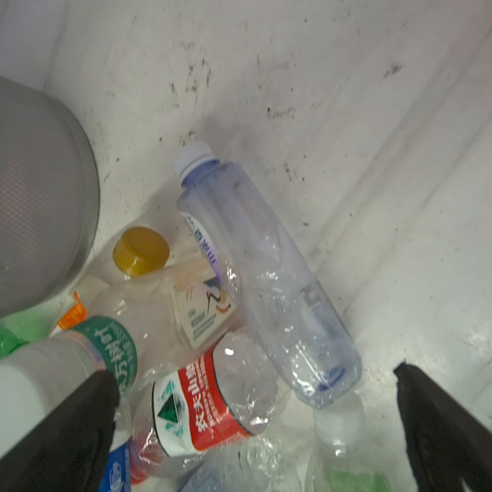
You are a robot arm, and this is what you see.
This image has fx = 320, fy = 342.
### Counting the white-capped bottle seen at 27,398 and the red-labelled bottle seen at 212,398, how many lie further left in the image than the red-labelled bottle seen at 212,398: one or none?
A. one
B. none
A. one

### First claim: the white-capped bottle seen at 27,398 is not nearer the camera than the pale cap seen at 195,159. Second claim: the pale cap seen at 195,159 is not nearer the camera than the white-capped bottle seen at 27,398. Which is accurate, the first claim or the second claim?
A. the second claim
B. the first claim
A. the second claim

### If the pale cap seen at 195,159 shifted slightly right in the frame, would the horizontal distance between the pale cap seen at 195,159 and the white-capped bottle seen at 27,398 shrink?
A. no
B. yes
A. no

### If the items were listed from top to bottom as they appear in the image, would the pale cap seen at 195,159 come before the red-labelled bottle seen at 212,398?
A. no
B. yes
B. yes

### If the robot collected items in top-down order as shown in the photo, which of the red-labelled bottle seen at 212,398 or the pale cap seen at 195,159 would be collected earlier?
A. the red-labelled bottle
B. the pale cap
B. the pale cap

